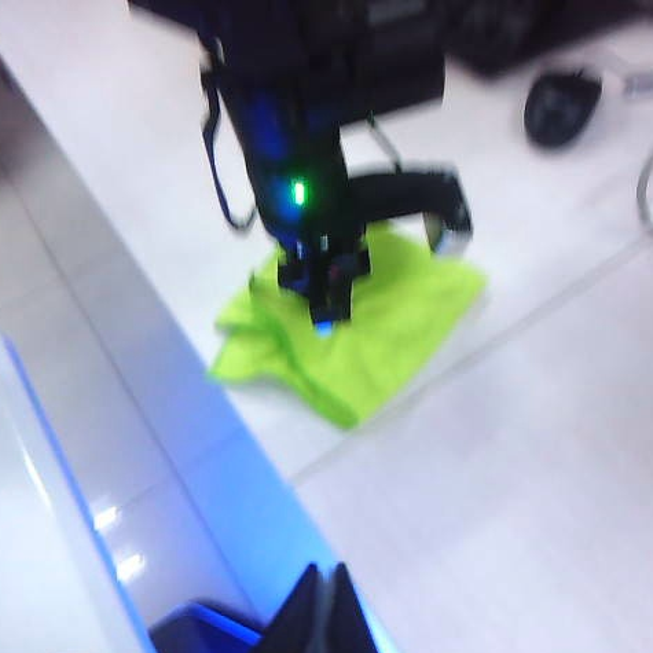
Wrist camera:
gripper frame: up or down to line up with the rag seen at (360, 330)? Down.
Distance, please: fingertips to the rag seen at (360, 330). 14.2 in.
